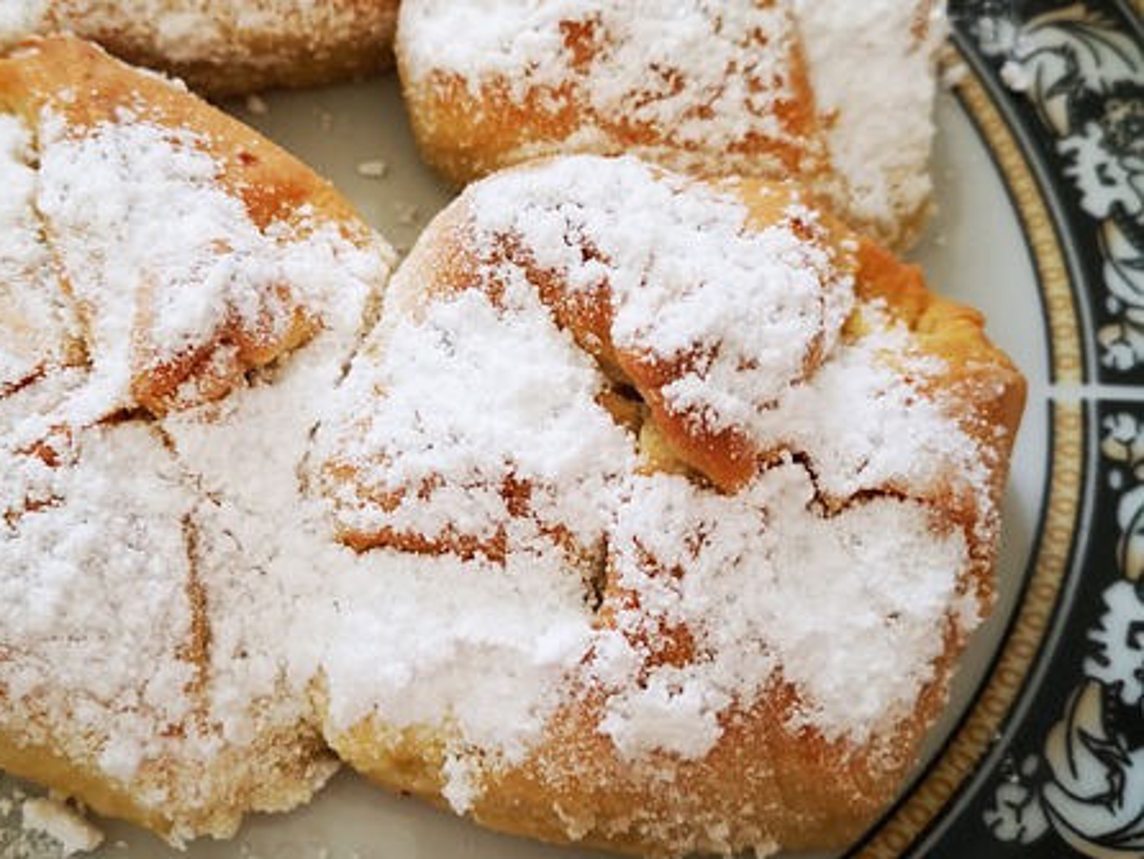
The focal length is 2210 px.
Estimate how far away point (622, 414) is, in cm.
26.1
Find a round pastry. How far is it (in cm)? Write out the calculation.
Position in the image: (660, 514)
Edges: (501, 826), (814, 206)
Size in pixels = √((814 − 501)² + (826 − 206)²) = 695 px
Real size ≈ 8.0 cm
Distance = focal length × real size ÷ size in pixels = 2210 × 8.0 ÷ 695 = 25.4 cm
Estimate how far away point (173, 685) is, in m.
0.250
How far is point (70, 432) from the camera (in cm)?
25.3
